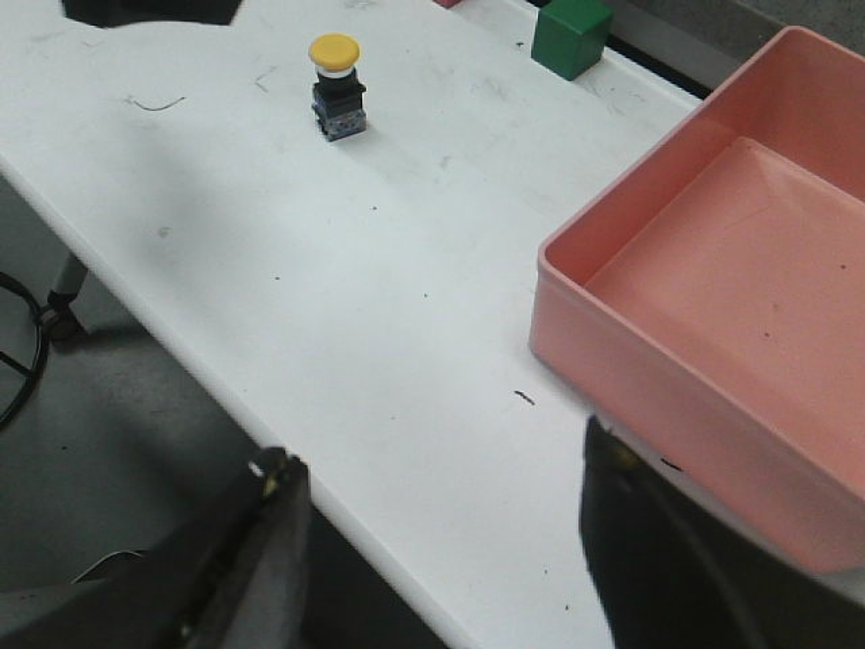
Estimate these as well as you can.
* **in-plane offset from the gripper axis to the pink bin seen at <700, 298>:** Right: 19.0 centimeters; down: 9.0 centimeters
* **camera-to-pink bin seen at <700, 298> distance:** 48.0 centimeters
